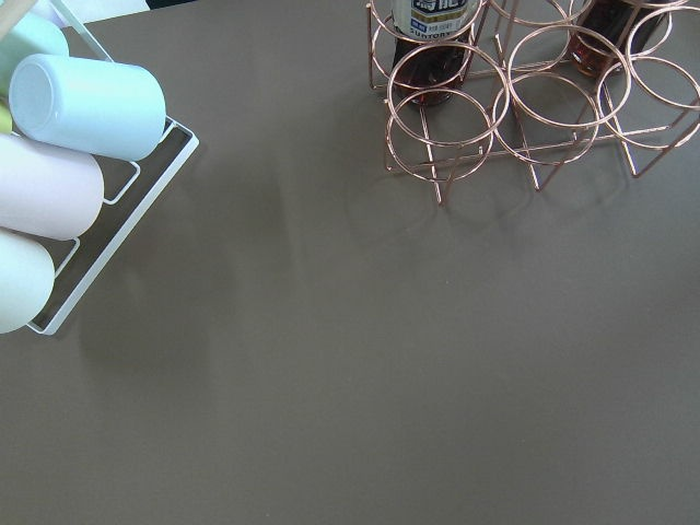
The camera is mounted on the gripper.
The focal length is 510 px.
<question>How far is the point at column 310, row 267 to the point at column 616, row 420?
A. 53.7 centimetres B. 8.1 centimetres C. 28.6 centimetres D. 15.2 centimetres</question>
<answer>C</answer>
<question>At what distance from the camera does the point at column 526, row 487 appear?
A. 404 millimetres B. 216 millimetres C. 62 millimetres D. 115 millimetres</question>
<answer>A</answer>
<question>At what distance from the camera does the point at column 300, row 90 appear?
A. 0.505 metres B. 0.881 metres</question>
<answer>A</answer>
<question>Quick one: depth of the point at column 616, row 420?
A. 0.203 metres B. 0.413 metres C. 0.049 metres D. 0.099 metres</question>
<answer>B</answer>
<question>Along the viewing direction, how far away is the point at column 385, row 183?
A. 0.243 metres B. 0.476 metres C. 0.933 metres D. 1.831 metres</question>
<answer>B</answer>
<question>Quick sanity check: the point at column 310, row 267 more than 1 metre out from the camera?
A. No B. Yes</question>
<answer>A</answer>
